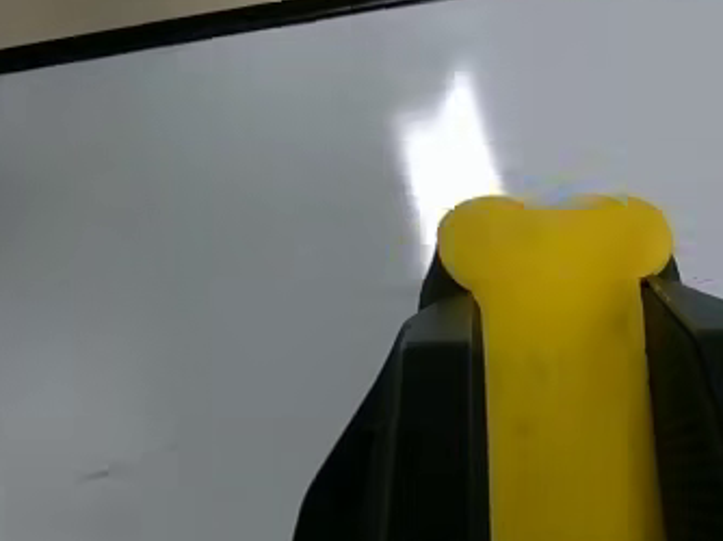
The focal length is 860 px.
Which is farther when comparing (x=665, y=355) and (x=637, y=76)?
(x=637, y=76)

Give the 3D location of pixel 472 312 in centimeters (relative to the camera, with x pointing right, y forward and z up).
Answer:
(1.2, 9.2, -0.5)

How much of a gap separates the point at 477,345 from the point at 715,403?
0.080 feet

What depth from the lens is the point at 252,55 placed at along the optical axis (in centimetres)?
14.1

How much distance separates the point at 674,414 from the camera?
79 millimetres

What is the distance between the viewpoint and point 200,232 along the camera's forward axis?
13.3 cm

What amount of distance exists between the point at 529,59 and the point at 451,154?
22 millimetres

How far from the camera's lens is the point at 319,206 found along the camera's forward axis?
13.4 centimetres

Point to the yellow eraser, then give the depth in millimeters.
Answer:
[555,442], 86 millimeters

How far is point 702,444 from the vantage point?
0.07 meters

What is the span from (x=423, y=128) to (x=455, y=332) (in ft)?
0.19

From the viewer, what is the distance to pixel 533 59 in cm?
13.8

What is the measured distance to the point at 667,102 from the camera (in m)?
0.13

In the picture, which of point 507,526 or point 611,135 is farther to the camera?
point 611,135

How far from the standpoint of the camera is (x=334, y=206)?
0.13m

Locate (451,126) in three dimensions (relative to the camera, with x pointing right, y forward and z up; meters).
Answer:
(0.015, 0.136, 0.023)
